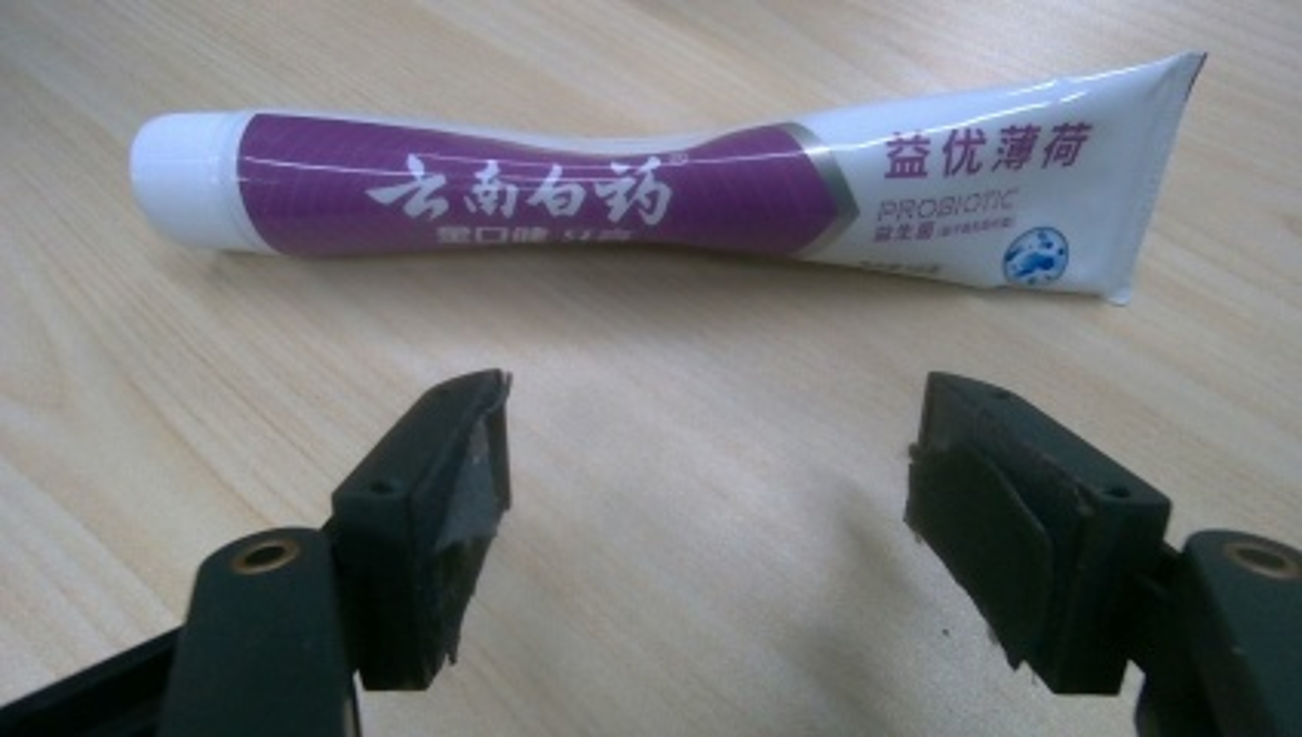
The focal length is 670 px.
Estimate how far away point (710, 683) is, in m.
0.109
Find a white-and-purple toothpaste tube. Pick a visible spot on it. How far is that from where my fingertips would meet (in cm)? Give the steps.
Where the fingertips would meet: pixel (702, 419), depth ≈ 11.2 cm
White-and-purple toothpaste tube: pixel (984, 188), depth ≈ 12.1 cm
Ahead = object depth - fingertip depth = 12.1 - 11.2 = 0.9 cm
Right of the fingertips ≈ 5.2 cm
Down from the fingertips ≈ -4.1 cm
Total distance = √(ahead² + right² + down²) = √(0.9² + 5.2² + (-4.1)²) = 6.7 cm
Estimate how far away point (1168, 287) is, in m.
0.141
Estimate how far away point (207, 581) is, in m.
0.061
